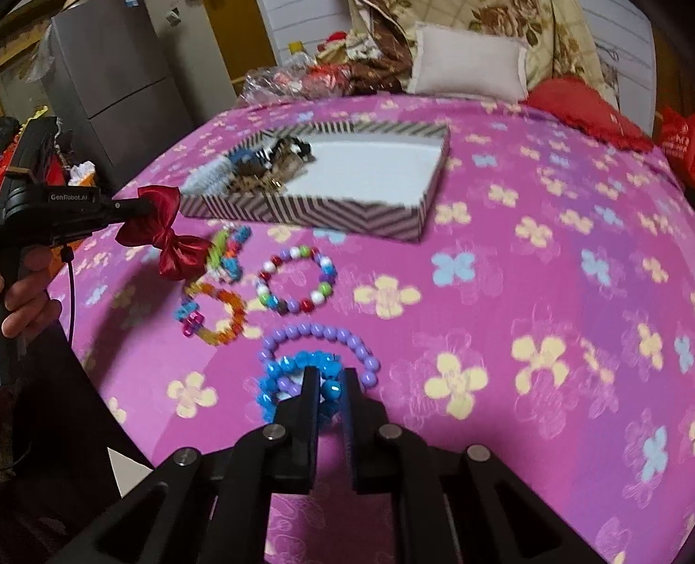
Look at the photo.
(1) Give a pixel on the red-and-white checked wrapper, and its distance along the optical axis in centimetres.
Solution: not in the image
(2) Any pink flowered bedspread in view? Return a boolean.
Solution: true
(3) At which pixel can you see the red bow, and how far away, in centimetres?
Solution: (x=165, y=230), 22.9 cm
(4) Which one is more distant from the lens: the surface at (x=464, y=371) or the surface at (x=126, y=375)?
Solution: the surface at (x=126, y=375)
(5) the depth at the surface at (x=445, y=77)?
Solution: 71.1 cm
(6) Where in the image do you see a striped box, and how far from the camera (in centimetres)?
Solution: (x=338, y=212), 24.0 cm
